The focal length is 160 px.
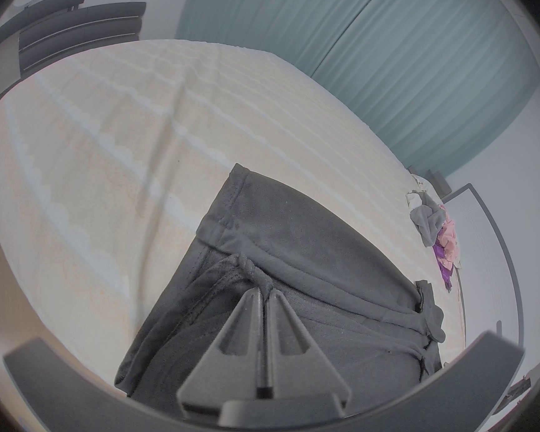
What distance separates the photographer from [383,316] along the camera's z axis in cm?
16.6

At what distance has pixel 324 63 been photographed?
0.994 m

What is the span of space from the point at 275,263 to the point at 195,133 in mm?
166

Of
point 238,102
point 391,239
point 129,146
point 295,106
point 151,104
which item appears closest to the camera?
point 129,146

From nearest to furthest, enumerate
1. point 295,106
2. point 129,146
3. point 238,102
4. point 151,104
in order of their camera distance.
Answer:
point 129,146
point 151,104
point 238,102
point 295,106

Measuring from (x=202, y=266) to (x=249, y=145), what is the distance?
0.160 metres

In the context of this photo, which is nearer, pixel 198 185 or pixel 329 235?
pixel 198 185

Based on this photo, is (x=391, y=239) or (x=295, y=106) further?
(x=295, y=106)

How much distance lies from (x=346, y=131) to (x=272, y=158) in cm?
44.2

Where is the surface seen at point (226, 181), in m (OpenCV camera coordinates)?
(-0.042, -0.032, 0.149)

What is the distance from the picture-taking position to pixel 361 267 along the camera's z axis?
0.182 m

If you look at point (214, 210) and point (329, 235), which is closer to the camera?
point (214, 210)

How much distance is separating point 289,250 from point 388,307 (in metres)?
0.181

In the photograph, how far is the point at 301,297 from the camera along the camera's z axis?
132 mm

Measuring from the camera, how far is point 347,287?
0.516 ft

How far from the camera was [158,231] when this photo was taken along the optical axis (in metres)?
0.105

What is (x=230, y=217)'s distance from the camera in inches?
5.20

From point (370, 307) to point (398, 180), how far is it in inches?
27.61

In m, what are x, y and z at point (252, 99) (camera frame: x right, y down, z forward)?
(-0.034, -0.227, 0.272)

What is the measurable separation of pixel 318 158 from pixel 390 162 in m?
0.733

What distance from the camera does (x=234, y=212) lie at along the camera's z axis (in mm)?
135

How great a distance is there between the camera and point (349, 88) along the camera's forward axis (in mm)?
1069

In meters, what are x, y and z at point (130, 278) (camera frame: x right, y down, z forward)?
(-0.092, 0.043, 0.082)
